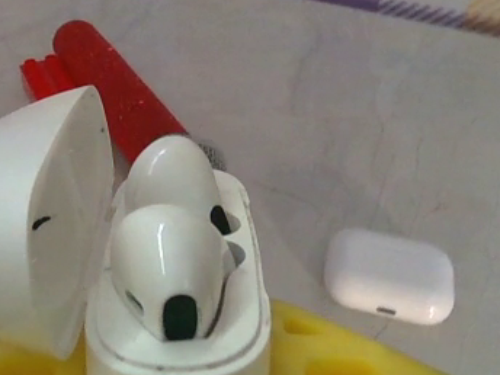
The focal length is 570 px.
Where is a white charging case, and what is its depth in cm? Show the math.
Position in the image: (391, 276)
Edge pixels: (326, 262), (453, 290)
Size in the image = √((453 - 326)² + (290 - 262)²) = 130 px
Physical size ≈ 5.9 cm
Depth = focal length × physical size / size in the image = 570 × 5.9 / 130 = 25.9 cm
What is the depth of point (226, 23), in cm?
54.3
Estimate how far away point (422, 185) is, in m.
0.350
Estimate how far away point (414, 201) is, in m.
0.338
